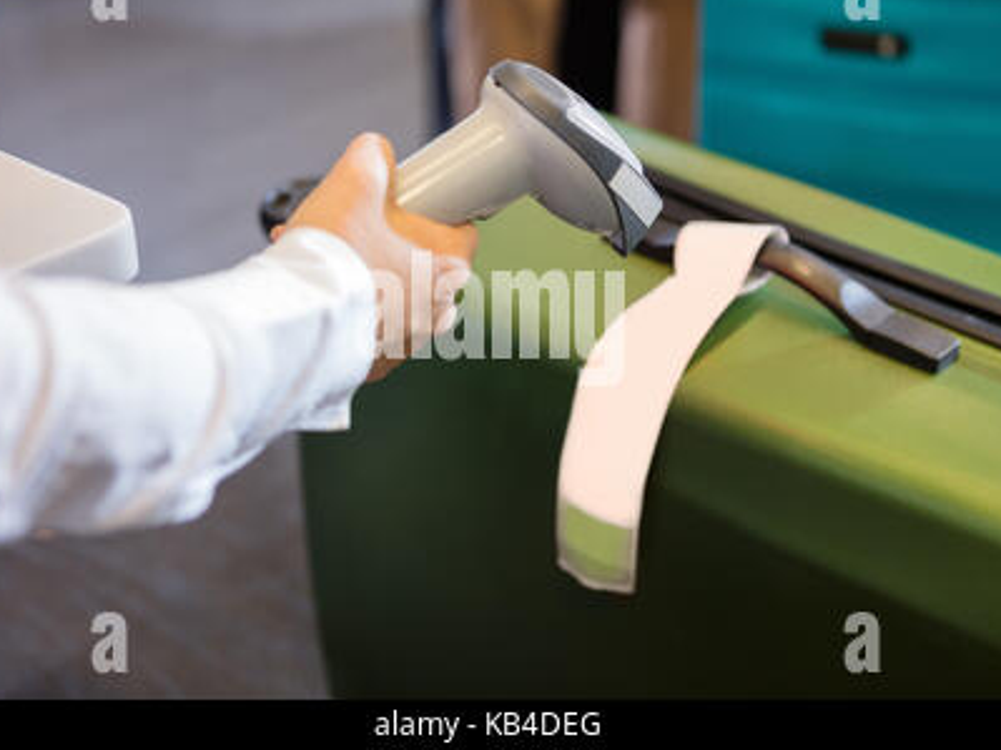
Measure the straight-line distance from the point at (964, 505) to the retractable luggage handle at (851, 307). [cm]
I'd say 12.6 cm.
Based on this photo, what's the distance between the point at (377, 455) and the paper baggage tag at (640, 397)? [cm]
My estimate is 23.4 cm.
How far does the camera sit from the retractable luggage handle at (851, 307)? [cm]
That's 100.7 cm.
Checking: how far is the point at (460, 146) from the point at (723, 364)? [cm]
My estimate is 18.4 cm.
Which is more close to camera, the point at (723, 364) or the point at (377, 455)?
The point at (723, 364) is nearer the lens.
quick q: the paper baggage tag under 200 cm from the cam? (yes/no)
yes
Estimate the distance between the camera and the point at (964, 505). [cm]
I'd estimate 93.5 cm.
